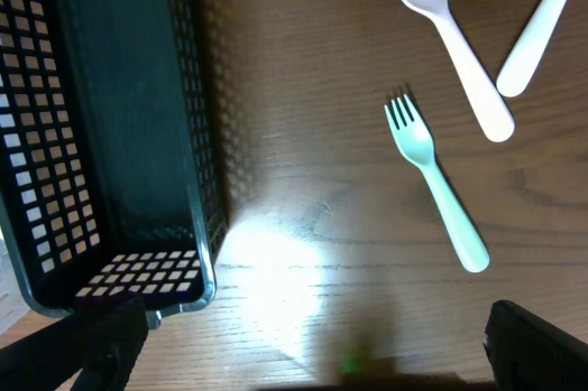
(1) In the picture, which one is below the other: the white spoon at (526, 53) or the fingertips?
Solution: The fingertips.
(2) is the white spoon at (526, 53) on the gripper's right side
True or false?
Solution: True.
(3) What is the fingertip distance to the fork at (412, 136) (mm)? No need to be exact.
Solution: 211 millimeters.
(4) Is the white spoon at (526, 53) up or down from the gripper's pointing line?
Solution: Up.
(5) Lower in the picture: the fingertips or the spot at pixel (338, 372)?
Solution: The spot at pixel (338, 372).
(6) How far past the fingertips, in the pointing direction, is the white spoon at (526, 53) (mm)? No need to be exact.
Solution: 204 millimeters.
